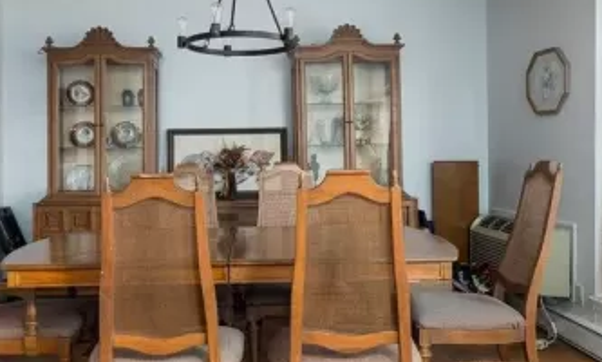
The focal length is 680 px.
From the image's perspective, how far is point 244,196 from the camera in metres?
4.80

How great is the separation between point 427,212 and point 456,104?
847mm

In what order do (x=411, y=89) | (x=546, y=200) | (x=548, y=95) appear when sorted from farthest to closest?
(x=411, y=89) > (x=548, y=95) > (x=546, y=200)

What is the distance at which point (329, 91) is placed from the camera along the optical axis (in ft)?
15.7

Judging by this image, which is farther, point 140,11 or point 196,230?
point 140,11

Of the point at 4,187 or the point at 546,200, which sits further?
the point at 4,187

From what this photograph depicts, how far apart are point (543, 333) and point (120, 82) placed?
3183 millimetres

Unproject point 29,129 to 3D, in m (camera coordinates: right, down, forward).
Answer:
(-2.01, -0.38, 4.88)

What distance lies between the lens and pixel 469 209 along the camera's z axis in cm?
503

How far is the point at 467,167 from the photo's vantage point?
504 centimetres

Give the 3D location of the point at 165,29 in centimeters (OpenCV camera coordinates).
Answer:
(-101, -111, 497)

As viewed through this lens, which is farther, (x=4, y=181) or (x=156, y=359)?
(x=4, y=181)

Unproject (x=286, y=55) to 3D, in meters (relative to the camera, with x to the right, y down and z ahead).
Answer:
(-0.12, -0.90, 4.92)

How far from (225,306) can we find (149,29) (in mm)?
2436

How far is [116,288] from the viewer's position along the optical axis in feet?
6.72

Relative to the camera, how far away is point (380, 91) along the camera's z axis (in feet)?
15.8

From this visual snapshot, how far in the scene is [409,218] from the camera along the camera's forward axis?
15.2ft

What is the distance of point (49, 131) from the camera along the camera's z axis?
180 inches

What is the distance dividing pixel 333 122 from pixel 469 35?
1277 mm

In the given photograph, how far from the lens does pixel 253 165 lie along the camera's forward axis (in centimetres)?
461

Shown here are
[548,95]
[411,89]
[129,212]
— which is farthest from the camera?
[411,89]

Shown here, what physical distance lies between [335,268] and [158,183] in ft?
1.96

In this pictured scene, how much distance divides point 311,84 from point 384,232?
111 inches
